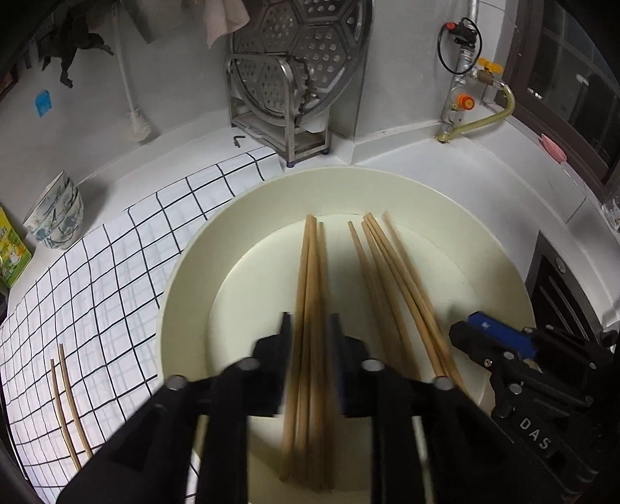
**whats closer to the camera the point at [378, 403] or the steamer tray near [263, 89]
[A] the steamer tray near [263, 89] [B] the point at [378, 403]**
B

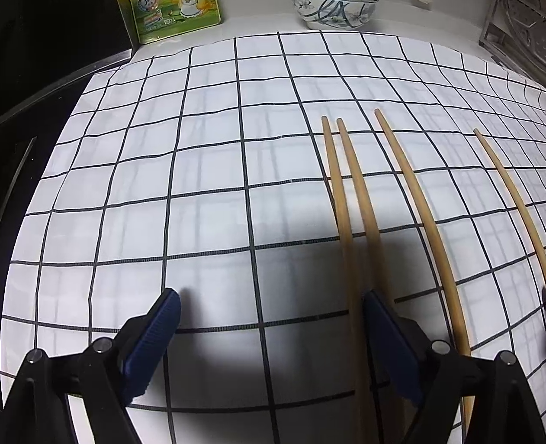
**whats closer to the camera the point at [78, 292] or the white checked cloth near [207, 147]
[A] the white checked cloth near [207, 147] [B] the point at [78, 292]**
B

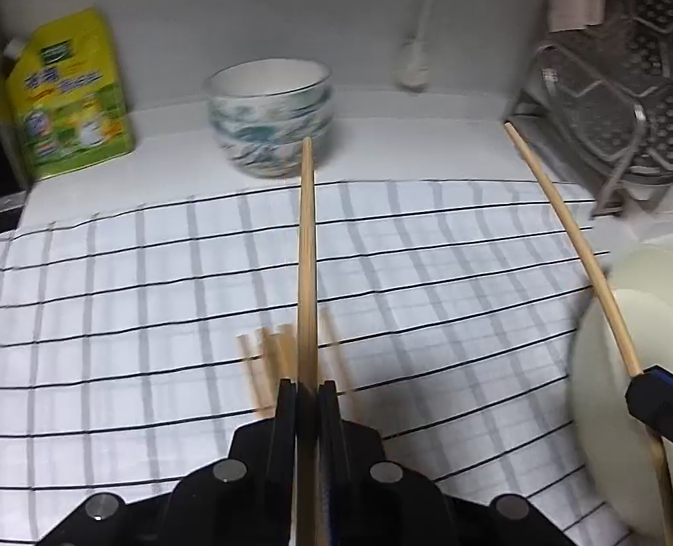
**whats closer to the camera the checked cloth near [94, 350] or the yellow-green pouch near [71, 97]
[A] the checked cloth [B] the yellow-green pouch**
A

